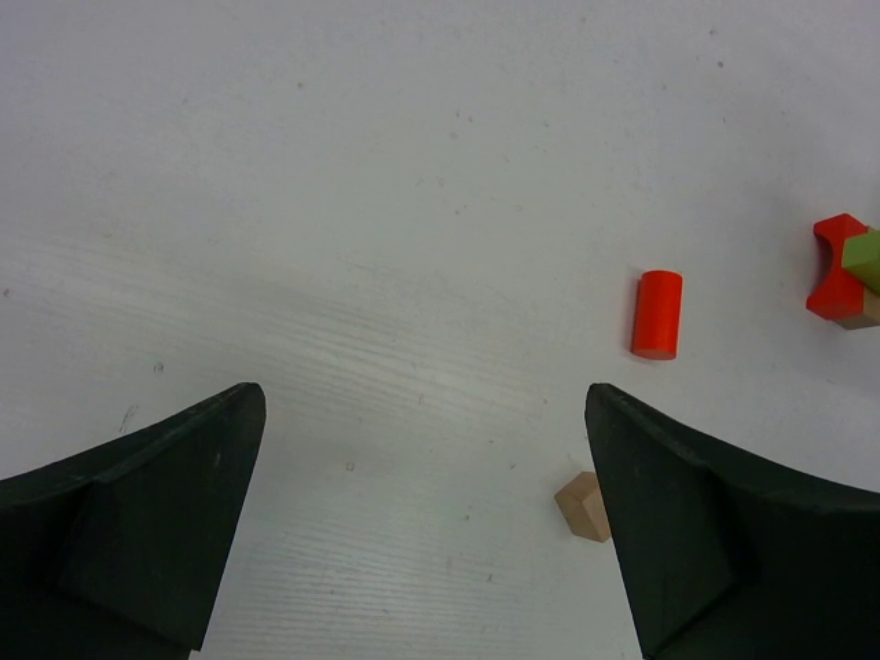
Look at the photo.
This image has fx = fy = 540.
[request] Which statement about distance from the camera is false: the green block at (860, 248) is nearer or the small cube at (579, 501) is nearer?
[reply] the green block is nearer
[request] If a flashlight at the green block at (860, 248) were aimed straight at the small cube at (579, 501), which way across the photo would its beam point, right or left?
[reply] left
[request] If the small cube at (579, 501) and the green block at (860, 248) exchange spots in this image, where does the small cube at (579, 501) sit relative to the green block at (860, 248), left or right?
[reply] right
